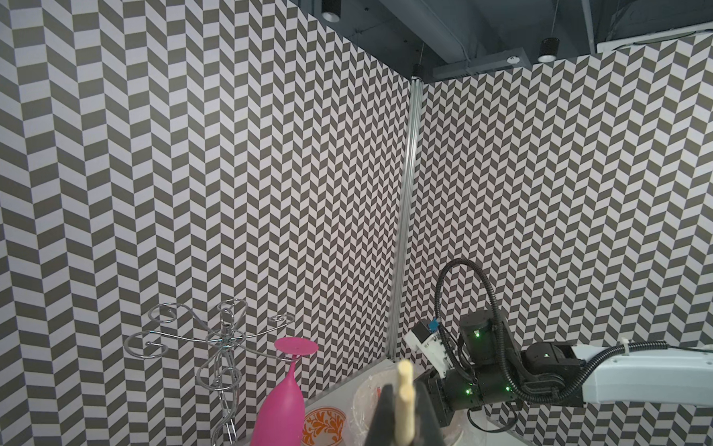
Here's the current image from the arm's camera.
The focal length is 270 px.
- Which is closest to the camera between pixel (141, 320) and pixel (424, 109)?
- pixel (141, 320)
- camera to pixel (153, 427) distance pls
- 54.6 cm
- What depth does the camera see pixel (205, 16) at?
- 50.8 cm
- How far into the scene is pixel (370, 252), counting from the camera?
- 85.8 cm
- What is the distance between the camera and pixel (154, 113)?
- 48.4 cm
